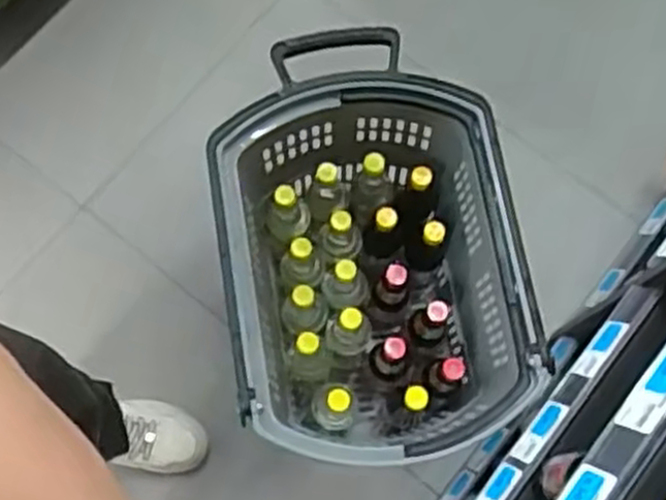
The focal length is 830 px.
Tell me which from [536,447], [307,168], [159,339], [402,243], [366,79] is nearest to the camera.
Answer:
[536,447]

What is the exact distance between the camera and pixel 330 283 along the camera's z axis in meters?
1.199

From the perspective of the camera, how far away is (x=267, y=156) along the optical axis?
1.154 metres

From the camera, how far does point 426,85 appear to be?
1.071m

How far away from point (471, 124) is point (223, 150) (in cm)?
32.8

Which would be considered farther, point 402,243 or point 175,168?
point 175,168

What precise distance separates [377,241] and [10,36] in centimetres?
78.4

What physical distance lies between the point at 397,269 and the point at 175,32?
0.721 meters

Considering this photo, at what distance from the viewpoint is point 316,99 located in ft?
3.553

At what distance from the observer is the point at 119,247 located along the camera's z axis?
150.3cm

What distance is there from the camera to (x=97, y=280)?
1513 millimetres

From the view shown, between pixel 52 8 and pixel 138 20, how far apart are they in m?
0.154

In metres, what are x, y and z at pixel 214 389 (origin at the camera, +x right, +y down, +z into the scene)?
(-0.203, 0.240, 1.422)

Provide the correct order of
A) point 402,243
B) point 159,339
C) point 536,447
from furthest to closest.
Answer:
point 159,339, point 402,243, point 536,447

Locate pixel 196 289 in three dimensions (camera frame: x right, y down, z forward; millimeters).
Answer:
(-233, 68, 1421)

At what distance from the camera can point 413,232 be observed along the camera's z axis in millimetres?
1307

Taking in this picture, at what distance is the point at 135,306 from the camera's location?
4.893 feet

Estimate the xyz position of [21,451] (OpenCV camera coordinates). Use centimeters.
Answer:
(-9.8, 6.3, 26.2)

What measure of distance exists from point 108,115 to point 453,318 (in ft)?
2.600

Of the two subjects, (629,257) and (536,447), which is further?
(629,257)

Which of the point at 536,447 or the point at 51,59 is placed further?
the point at 51,59

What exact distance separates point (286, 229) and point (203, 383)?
0.346 m

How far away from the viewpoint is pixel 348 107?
1.107m
